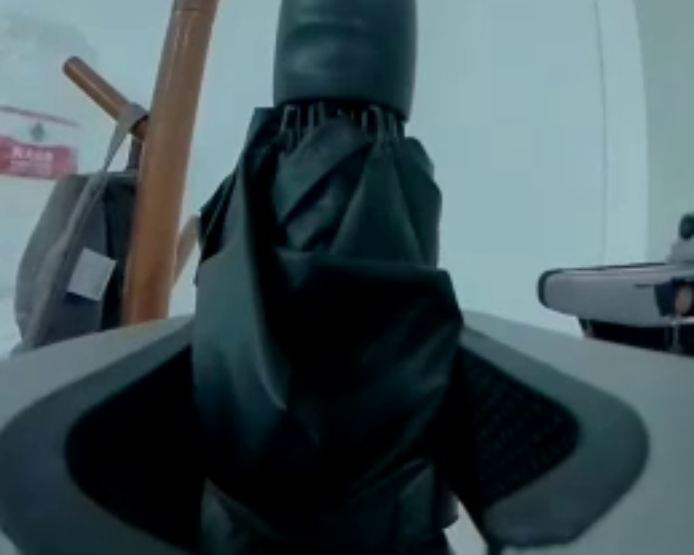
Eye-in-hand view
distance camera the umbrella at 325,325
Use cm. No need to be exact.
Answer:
10
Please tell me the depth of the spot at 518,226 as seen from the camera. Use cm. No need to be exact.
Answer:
69
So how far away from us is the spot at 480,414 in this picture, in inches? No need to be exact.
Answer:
4
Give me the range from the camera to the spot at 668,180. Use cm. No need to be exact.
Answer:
77
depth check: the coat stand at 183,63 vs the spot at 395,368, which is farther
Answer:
coat stand at 183,63
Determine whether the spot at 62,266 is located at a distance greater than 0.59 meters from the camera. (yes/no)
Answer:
No.
